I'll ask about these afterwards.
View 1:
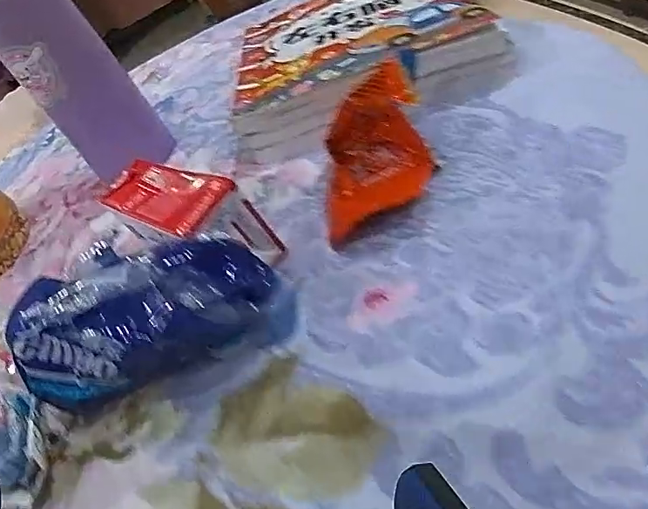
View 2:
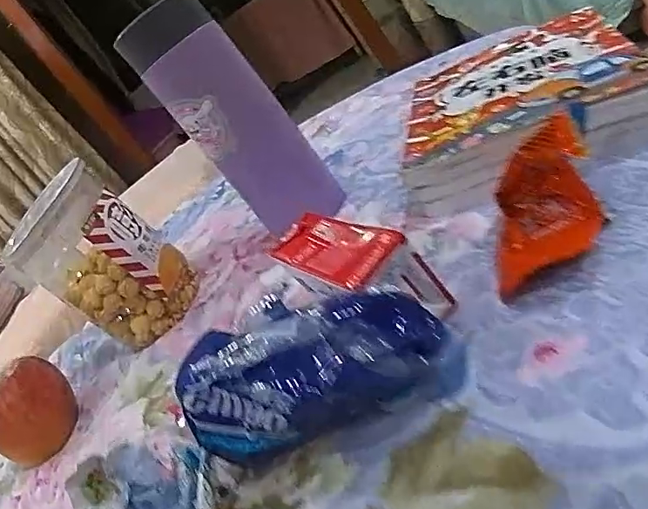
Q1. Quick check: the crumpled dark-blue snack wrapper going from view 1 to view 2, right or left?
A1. right

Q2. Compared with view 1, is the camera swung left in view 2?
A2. yes

